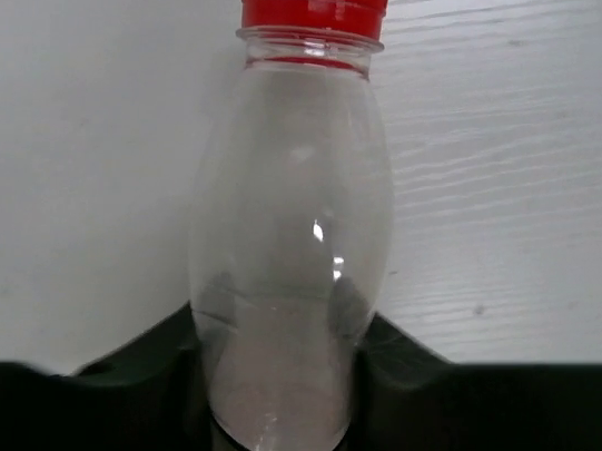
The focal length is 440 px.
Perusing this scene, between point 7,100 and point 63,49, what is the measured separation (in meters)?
0.03

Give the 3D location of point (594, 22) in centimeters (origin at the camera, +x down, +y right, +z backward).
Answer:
(-6.1, 8.9, -13.2)

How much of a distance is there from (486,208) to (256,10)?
0.10 metres

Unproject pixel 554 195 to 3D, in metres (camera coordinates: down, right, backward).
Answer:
(-0.010, 0.084, -0.144)

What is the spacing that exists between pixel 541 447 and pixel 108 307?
0.531 ft

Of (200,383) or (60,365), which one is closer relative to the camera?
(200,383)

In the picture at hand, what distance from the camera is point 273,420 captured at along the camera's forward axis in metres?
0.09

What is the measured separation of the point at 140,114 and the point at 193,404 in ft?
0.32

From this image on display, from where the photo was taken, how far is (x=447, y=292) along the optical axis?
153 mm

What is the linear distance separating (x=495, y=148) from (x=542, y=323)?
0.07m

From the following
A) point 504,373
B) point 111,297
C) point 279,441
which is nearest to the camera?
point 504,373

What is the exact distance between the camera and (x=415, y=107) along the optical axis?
5.56 inches

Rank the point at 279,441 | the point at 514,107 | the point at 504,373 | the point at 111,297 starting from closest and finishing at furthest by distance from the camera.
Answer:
the point at 504,373
the point at 279,441
the point at 514,107
the point at 111,297

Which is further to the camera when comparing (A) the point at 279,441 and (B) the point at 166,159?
(B) the point at 166,159

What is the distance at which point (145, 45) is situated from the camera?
14.4cm

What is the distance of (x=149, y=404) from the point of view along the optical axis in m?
0.07

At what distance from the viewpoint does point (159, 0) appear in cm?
14.0

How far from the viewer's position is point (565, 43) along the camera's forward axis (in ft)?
0.44

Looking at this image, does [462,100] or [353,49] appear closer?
[353,49]

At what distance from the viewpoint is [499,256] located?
14.9 centimetres

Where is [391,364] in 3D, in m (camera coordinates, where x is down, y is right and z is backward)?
(0.024, 0.015, -0.074)

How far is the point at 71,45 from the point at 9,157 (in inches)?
1.83

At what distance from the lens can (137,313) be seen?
16.5 cm
